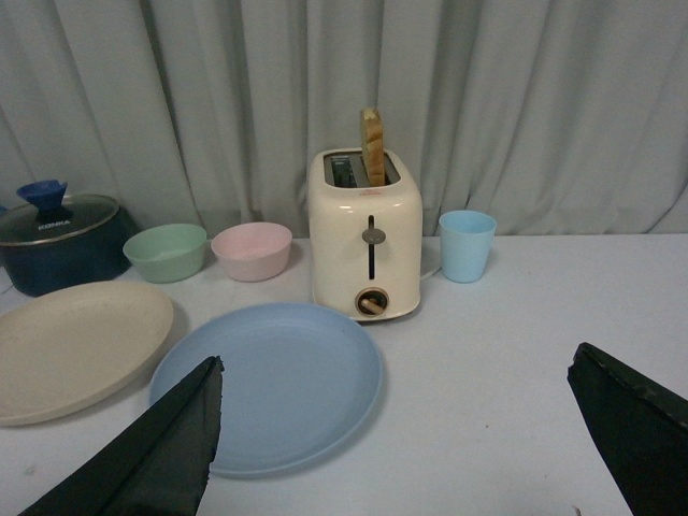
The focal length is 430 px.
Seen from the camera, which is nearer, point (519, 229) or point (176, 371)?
point (176, 371)

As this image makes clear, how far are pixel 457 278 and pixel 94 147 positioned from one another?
0.57m

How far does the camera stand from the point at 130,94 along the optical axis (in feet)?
1.89

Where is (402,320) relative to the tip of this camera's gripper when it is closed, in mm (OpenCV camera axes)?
(64, 49, 430)

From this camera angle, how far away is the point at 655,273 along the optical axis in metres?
0.61

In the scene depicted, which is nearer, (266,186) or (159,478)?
(159,478)

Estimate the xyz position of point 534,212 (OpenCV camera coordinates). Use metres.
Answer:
(0.305, -0.082, 0.684)

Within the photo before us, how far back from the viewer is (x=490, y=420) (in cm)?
40.0

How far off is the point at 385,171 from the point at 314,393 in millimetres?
288

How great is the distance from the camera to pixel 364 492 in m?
0.34

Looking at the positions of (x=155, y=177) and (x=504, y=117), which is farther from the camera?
(x=155, y=177)

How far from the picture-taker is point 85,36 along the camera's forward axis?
1.749 feet

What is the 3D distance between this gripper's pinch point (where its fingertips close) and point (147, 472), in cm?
5.2

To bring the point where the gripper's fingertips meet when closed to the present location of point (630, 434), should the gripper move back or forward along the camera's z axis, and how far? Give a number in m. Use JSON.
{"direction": "back", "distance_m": 0.019}

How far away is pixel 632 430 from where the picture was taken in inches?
3.18

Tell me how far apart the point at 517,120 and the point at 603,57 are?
0.12m

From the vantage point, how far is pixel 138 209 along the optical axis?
27.24 inches

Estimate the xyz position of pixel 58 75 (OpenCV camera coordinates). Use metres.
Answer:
(-0.386, -0.253, 0.572)

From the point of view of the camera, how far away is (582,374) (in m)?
0.10

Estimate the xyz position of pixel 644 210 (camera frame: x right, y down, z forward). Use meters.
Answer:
(0.479, -0.085, 0.678)

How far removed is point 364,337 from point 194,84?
1.345ft

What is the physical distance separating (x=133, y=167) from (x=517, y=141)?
56.9 centimetres

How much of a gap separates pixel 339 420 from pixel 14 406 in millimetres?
318

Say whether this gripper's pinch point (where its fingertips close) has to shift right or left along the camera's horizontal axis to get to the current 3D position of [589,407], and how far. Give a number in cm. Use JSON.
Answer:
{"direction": "right", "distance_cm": 4.6}

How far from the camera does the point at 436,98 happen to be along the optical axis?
1.911 feet

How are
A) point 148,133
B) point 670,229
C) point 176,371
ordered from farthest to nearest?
point 670,229 > point 148,133 > point 176,371

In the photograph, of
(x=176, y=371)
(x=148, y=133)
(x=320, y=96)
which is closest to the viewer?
(x=176, y=371)
